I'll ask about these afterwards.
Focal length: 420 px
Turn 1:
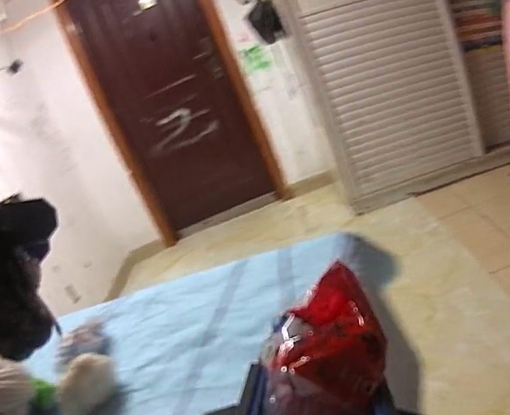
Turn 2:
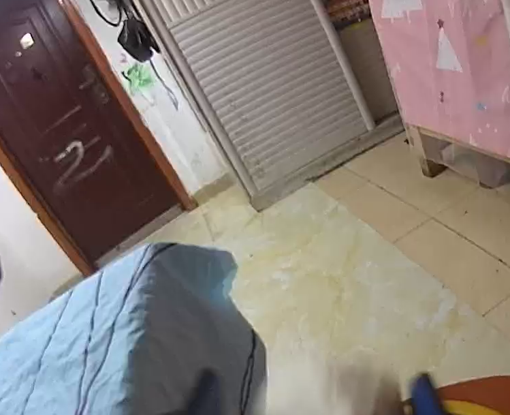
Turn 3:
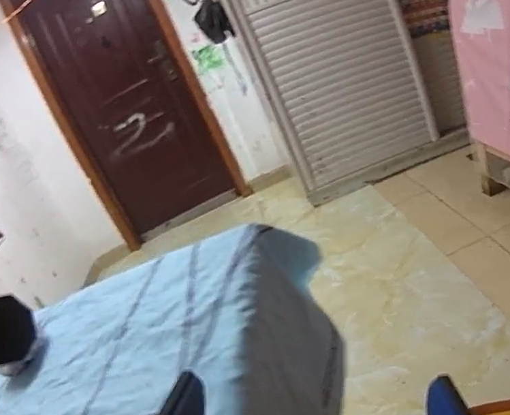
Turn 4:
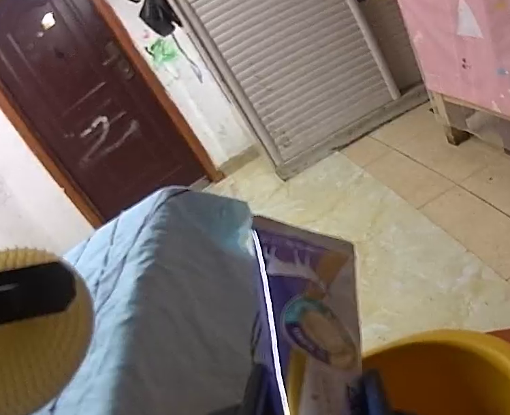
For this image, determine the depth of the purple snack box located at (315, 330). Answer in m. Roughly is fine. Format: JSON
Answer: {"answer_m": 0.1}
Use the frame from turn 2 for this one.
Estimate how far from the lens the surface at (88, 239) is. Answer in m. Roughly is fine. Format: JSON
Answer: {"answer_m": 2.6}
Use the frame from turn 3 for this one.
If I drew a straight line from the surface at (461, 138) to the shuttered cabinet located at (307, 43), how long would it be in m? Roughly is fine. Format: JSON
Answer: {"answer_m": 1.0}
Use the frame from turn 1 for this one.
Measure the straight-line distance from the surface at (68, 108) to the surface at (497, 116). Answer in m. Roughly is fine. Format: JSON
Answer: {"answer_m": 2.5}
